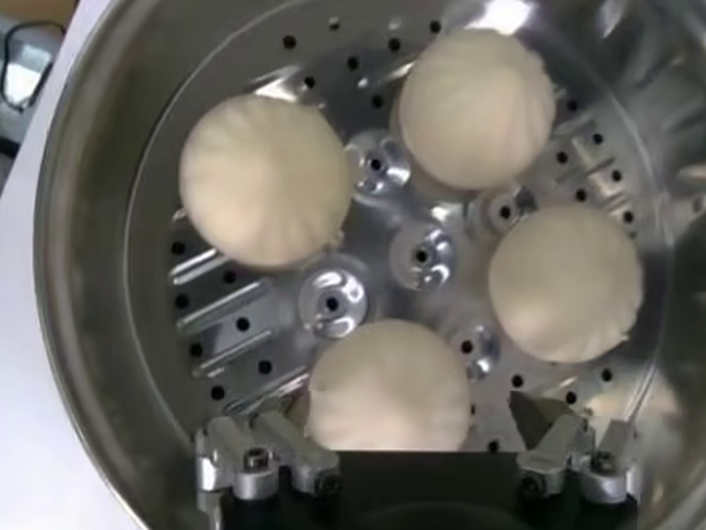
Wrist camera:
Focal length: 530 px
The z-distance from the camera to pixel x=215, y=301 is 25.3 centimetres.
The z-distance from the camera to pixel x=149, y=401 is 22.6 centimetres.
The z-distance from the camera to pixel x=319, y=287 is 25.6 centimetres.
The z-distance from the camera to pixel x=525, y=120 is 22.7 centimetres.
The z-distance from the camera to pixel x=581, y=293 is 22.1 centimetres.
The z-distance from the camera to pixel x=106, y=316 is 21.5 centimetres.
